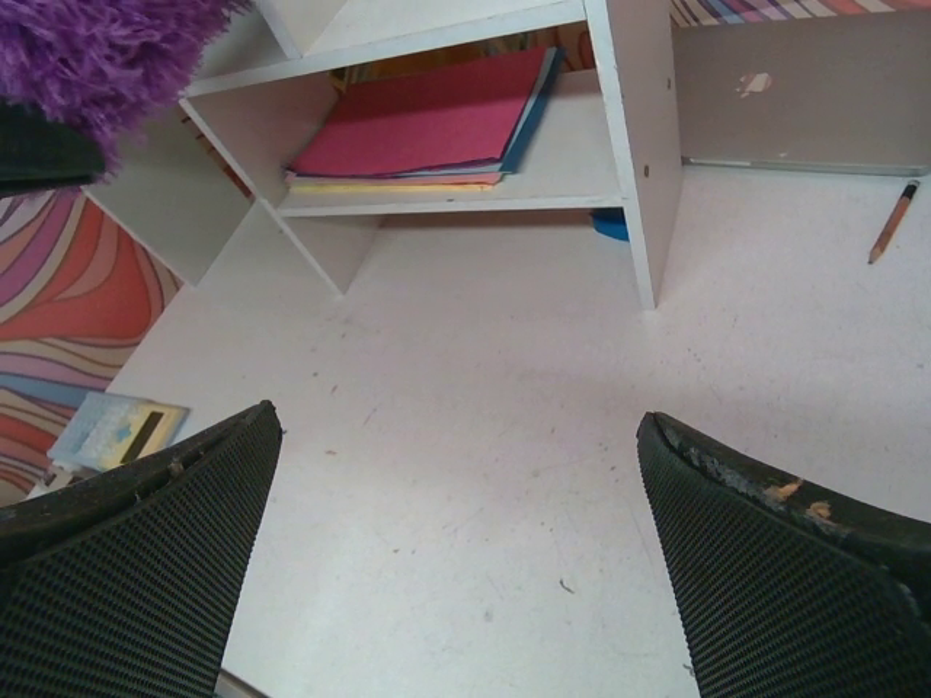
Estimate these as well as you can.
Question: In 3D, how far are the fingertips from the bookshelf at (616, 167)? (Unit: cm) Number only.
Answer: 29.5

